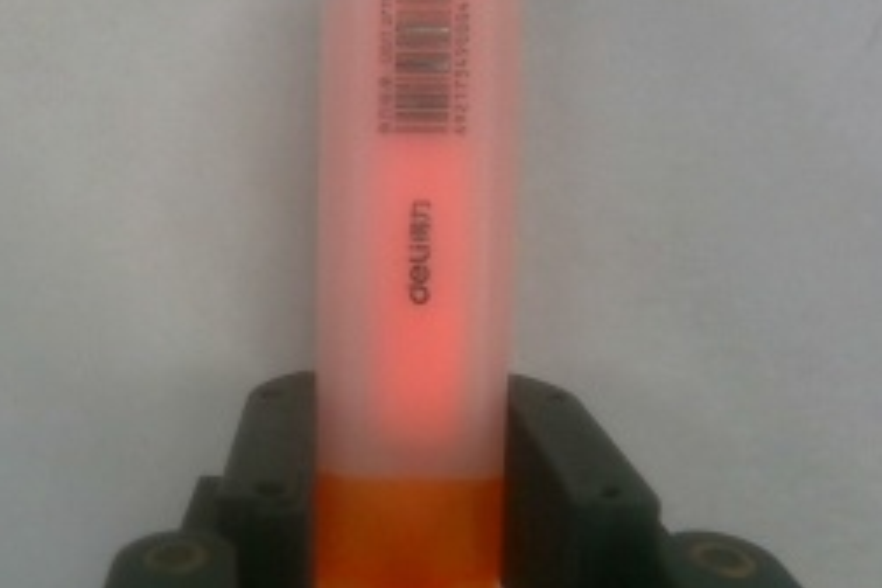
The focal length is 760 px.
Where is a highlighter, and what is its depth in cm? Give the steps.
Pixel: (418, 141)
Endpoints: (319, 366), (504, 370)
Size in the image = √((504 - 319)² + (370 - 366)²) = 185 px
Physical size ≈ 2.0 cm
Depth = focal length · physical size / size in the image = 760 · 2.0 / 185 = 8.2 cm
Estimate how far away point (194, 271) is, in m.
0.119
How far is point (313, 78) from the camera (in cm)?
11.8
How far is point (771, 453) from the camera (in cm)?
12.6
